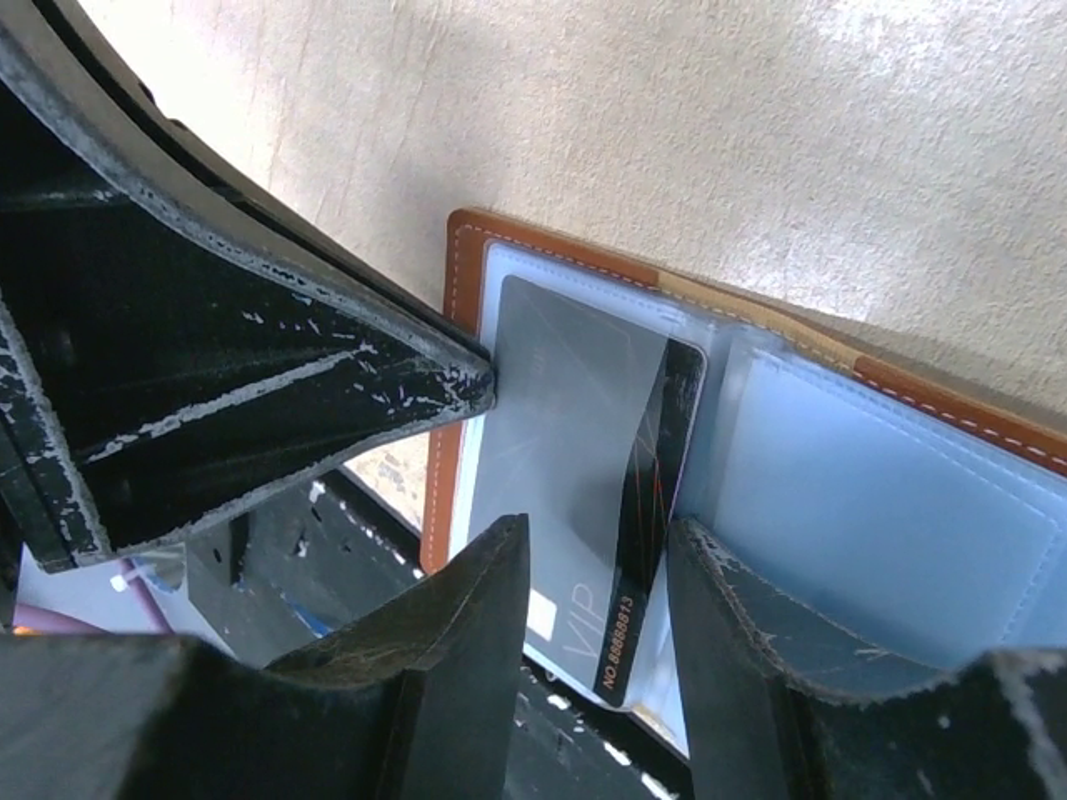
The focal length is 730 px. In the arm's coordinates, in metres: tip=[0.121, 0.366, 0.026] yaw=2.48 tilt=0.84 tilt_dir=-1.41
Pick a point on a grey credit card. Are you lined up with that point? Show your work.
Grey credit card: at (584, 415)
Going straight down, the gripper lands at: (614, 527)
Offset right in the picture ≈ -0.008 m
Offset up in the picture ≈ 0.023 m
Picture right, in the arm's axes = (cos(yaw), sin(yaw)) = (cos(2.48), sin(2.48)) = (-0.789, 0.614)
Picture up, in the arm's axes = (-sin(yaw), cos(yaw)) = (-0.614, -0.789)
Move = offset right × picture right + offset up × picture up = -0.008 × (-0.789, 0.614) + 0.023 × (-0.614, -0.789) = (-0.008, -0.023) m
Target = tip + move = (0.121, 0.366) + (-0.008, -0.023) = (0.113, 0.343) m
Distance to move = √((-0.008)² + (-0.023)²) = 0.024 m
Lined up (within 0.02 m)? 0.024 ≥ 0.02, so no
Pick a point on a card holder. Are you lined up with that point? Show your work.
Card holder: at (951, 500)
Going straight down, the gripper lands at: (614, 527)
Offset right in the picture ≈ 0.064 m
Offset up in the picture ≈ 0.022 m
Picture right, in the arm's axes = (cos(yaw), sin(yaw)) = (cos(2.48), sin(2.48)) = (-0.789, 0.614)
Picture up, in the arm's axes = (-sin(yaw), cos(yaw)) = (-0.614, -0.789)
Move = offset right × picture right + offset up × picture up = 0.064 × (-0.789, 0.614) + 0.022 × (-0.614, -0.789) = (-0.064, 0.022) m
Target = tip + move = (0.121, 0.366) + (-0.064, 0.022) = (0.057, 0.388) m
Distance to move = √((-0.064)² + 0.022²) = 0.068 m
Lined up (within 0.02 m)? 0.068 ≥ 0.02, so no
